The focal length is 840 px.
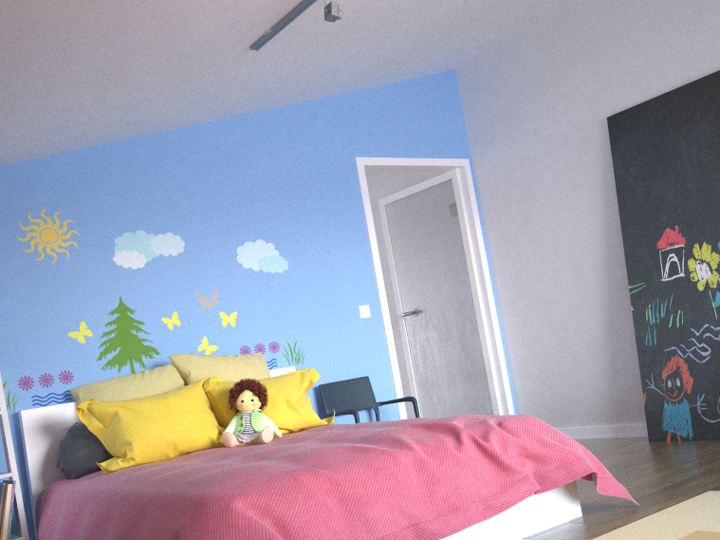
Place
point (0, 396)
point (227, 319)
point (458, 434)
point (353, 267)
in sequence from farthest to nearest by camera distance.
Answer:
point (353, 267), point (227, 319), point (0, 396), point (458, 434)

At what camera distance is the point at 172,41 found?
3419 millimetres

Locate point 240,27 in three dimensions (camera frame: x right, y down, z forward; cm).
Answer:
(-49, -100, 355)

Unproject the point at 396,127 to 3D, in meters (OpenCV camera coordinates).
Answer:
(0.26, -1.00, 5.95)

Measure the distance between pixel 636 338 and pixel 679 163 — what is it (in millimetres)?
1062

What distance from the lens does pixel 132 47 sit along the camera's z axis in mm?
3331

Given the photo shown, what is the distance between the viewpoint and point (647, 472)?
13.0ft

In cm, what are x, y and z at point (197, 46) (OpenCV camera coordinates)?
(-68, -94, 361)

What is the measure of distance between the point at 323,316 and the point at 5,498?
7.07ft

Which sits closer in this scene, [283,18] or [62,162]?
[283,18]

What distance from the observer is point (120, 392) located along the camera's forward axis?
4.23 m

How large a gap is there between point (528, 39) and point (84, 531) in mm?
4231

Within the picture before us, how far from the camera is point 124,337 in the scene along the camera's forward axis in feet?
15.0

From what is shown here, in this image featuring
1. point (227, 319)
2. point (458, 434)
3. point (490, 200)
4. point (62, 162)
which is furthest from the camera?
point (490, 200)

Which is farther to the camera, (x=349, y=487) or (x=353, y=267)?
(x=353, y=267)

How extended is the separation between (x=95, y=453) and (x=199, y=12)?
2061 mm

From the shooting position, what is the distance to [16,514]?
387 cm

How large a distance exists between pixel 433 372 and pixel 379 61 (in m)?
2.58

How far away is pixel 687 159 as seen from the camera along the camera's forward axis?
4746mm

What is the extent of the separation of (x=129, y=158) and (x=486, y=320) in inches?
110

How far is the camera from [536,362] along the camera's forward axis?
591 centimetres

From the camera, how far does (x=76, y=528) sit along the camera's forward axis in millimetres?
3398

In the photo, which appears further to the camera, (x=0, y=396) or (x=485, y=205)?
(x=485, y=205)
